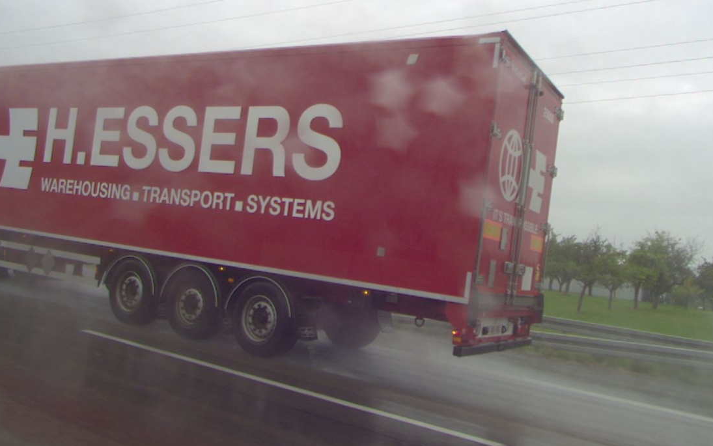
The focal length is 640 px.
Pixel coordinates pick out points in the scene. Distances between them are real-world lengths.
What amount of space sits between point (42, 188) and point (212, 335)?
179 inches

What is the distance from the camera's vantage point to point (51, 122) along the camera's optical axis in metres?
11.4

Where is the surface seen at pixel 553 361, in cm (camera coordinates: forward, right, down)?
(651, 205, 138)

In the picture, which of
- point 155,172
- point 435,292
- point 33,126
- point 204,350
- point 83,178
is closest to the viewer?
point 435,292

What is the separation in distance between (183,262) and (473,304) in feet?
14.7

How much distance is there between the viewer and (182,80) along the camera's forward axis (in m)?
9.69

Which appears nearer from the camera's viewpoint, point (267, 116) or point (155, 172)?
point (267, 116)

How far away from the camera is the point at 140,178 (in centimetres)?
994

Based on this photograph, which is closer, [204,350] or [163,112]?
[204,350]

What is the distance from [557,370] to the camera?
6401mm

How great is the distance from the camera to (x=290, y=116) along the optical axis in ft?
28.0

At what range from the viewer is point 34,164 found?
11.5 metres

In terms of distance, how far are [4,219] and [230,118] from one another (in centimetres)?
545

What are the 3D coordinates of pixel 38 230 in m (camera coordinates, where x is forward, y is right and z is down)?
(11.30, -5.47, 0.14)

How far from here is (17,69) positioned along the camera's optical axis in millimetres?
12032

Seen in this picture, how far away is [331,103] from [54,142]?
19.0 ft

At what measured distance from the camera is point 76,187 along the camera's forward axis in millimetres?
10799

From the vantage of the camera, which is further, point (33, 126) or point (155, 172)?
point (33, 126)

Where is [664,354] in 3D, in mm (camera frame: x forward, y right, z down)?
(12071, 5960, 2453)

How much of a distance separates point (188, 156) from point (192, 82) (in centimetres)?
105

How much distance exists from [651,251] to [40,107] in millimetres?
47093

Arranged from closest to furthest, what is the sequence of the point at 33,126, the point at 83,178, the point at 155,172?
the point at 155,172 < the point at 83,178 < the point at 33,126

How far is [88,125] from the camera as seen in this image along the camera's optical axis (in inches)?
425
